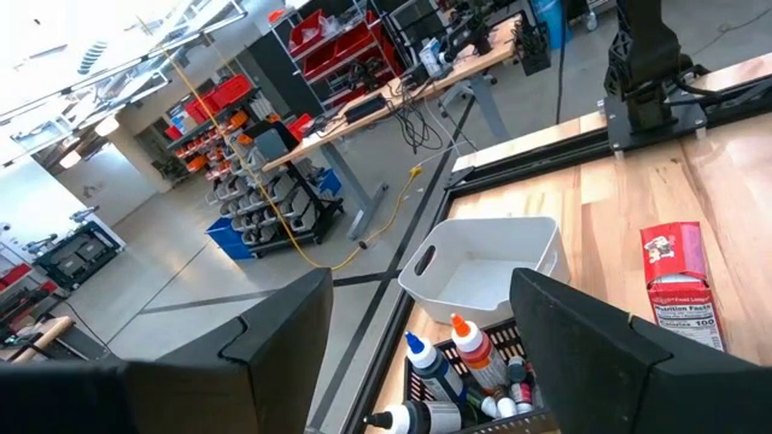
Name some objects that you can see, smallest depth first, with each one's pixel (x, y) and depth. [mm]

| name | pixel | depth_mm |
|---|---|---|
| red snack box | [680, 297] | 280 |
| bottle with orange cap | [475, 349] | 378 |
| bottle with blue cap | [436, 371] | 394 |
| wooden desk | [723, 181] | 486 |
| white plastic bin | [465, 268] | 615 |
| wooden desk | [467, 64] | 1942 |
| black plastic basket | [532, 62] | 2040 |
| red plastic bin | [229, 91] | 2730 |
| blue plastic bin | [329, 182] | 3638 |
| blue plastic bin | [222, 233] | 3732 |
| red plastic bin | [314, 21] | 4621 |
| red plastic bin | [323, 59] | 4738 |

